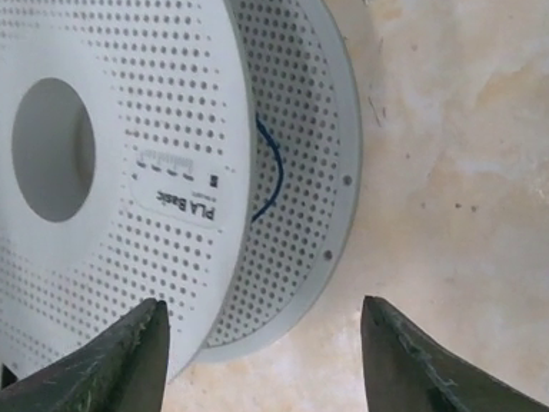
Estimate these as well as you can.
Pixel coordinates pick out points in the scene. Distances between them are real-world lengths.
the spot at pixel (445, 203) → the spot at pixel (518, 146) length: 0.031 metres
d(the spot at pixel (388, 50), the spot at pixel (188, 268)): 0.105 metres
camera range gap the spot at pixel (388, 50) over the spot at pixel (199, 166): 0.033 metres
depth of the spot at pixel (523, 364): 0.201 metres
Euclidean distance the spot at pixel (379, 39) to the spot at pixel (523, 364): 0.123 metres
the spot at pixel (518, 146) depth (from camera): 0.198 metres
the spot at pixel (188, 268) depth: 0.196 metres
